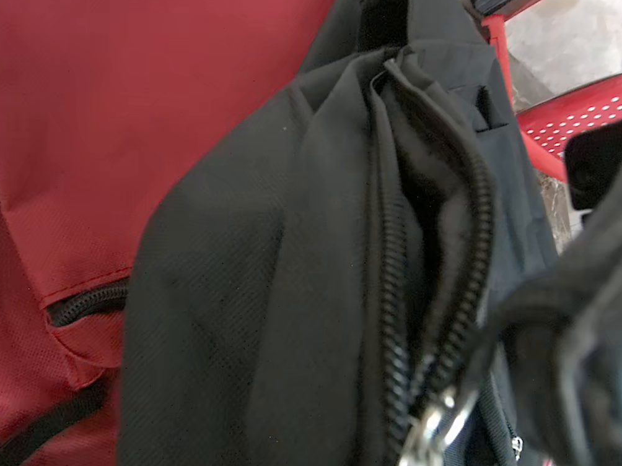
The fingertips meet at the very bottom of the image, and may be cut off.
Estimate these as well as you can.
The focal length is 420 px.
1. Determine the axial distance between the fingertips and the zipper at <102, 299>. (in inches) Leave out the unit.
3.0
2. Is the zipper at <102, 299> to the gripper's left or to its right?
left
